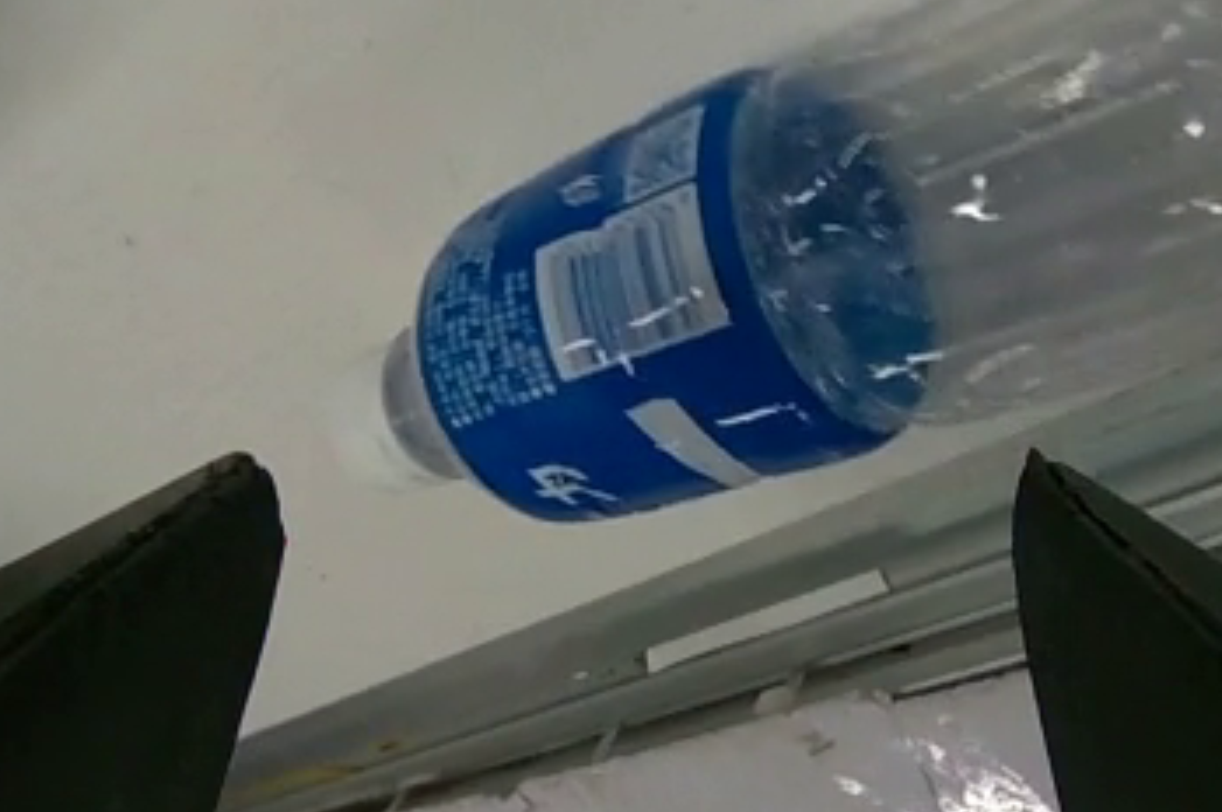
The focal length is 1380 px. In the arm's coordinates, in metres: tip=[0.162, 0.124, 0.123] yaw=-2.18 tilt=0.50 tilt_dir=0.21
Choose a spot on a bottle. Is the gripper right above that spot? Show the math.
Bottle: at (1181, 145)
Going straight down, the gripper lands at: (881, 163)
Gap right in the picture ≈ 0.045 m
Gap up in the picture ≈ 0.003 m
Picture right, in the arm's axes = (cos(yaw), sin(yaw)) = (cos(-2.18), sin(-2.18)) = (-0.572, -0.820)
Picture up, in the arm's axes = (-sin(yaw), cos(yaw)) = (0.820, -0.572)
Move = gap right × picture right + gap up × picture up = 0.045 × (-0.572, -0.820) + 0.003 × (0.820, -0.572) = (-0.023, -0.039) m
Target = tip + move = (0.162, 0.124) + (-0.023, -0.039) = (0.139, 0.085) m
Distance to move = √((-0.023)² + (-0.039)²) = 0.045 m
Lined up (within 0.02 m)? 0.045 ≥ 0.02, so no
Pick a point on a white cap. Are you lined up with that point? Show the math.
White cap: at (365, 442)
Going straight down, the gripper lands at: (881, 163)
Gap right in the picture ≈ -0.093 m
Gap up in the picture ≈ -0.066 m
Picture right, in the arm's axes = (cos(yaw), sin(yaw)) = (cos(-2.18), sin(-2.18)) = (-0.572, -0.820)
Picture up, in the arm's axes = (-sin(yaw), cos(yaw)) = (0.820, -0.572)
Move = gap right × picture right + gap up × picture up = -0.093 × (-0.572, -0.820) + (-0.066) × (0.820, -0.572) = (-0.001, 0.114) m
Target = tip + move = (0.162, 0.124) + (-0.001, 0.114) = (0.161, 0.238) m
Distance to move = √((-0.001)² + 0.114²) = 0.114 m
Lined up (within 0.02 m)? 0.114 ≥ 0.02, so no
